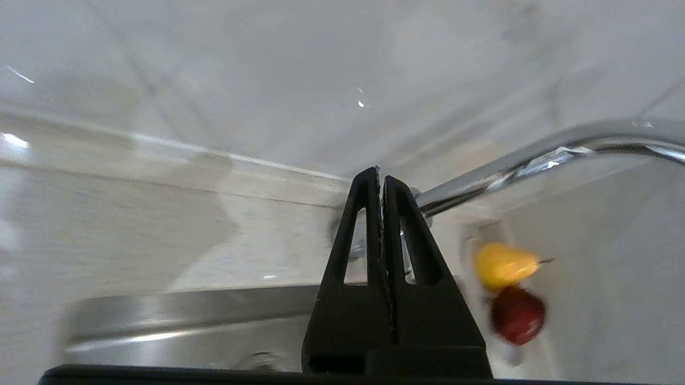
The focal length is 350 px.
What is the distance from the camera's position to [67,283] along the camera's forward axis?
0.732ft

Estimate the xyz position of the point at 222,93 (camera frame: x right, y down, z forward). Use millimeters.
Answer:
(-79, -68, 228)

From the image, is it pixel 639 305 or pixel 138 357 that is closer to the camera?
pixel 138 357

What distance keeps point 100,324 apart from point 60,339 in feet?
0.068

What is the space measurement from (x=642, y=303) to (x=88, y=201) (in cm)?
70.1

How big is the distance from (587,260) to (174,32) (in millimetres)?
661

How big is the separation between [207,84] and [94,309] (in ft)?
0.543

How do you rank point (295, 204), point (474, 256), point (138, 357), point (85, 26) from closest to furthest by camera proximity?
point (85, 26)
point (138, 357)
point (295, 204)
point (474, 256)

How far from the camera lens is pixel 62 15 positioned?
0.536 ft

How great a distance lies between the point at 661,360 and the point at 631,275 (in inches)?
4.66

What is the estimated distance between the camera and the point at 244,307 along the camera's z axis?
0.302 meters

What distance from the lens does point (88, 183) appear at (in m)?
0.255

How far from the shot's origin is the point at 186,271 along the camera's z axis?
0.277 m

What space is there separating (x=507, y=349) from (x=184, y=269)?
1.673ft

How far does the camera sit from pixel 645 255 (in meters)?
0.518

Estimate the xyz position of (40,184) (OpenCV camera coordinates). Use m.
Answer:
(-0.206, -0.008, 0.235)

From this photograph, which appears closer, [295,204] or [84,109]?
[84,109]

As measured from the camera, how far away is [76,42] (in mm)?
177

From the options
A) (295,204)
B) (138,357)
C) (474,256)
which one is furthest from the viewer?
(474,256)

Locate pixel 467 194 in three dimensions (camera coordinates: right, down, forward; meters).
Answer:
(0.116, -0.002, 0.323)

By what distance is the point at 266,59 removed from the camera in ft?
0.682

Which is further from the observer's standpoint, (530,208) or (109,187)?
(530,208)

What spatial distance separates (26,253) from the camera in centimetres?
21.6
